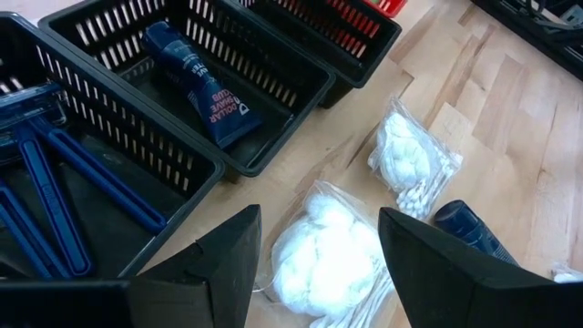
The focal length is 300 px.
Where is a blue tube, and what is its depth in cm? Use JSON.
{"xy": [230, 118], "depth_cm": 21.7}
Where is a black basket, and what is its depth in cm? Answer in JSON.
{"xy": [152, 155], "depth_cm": 18.2}
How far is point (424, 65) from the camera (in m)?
0.359
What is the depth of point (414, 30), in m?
0.392
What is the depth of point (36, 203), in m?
0.169
